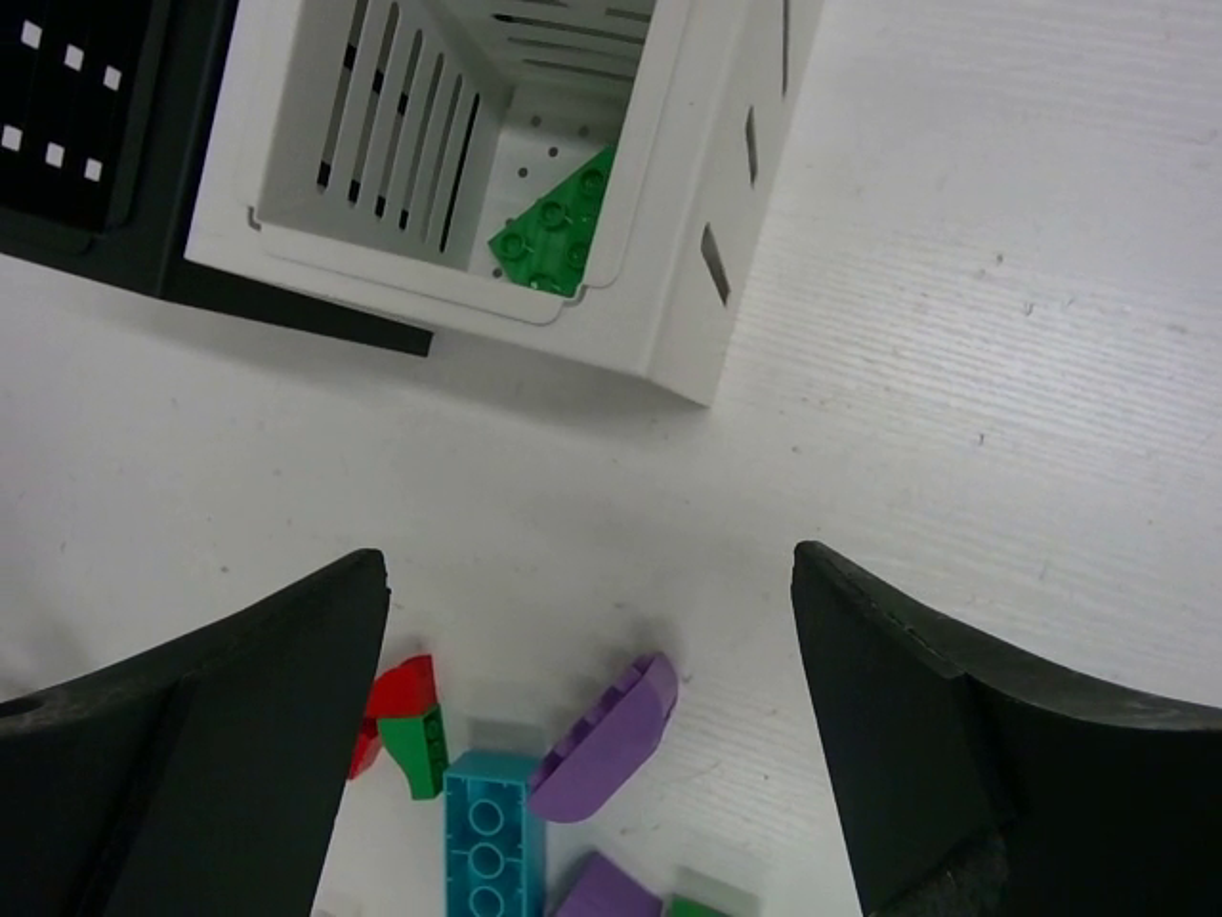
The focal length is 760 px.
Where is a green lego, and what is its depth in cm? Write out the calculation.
Location: (413, 740)
Edges: (409, 718), (428, 800)
Apparent span = sqrt((428 - 409)^2 + (800 - 718)^2) = 84 px
Actual span: about 3.1 cm
Distance = focal length * actual span / apparent span = 760 * 3.1 / 84 = 28.0 cm
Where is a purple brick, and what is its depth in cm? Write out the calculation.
Location: (613, 740)
Edges: (541, 817), (675, 673)
Apparent span = sqrt((675 - 541)^2 + (817 - 673)^2) = 197 px
Actual span: about 6.6 cm
Distance = focal length * actual span / apparent span = 760 * 6.6 / 197 = 25.5 cm
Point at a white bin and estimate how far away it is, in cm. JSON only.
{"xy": [388, 132], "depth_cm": 19.5}
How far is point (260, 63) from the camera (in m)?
0.156
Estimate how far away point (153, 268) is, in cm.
16.5
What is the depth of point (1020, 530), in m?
0.247
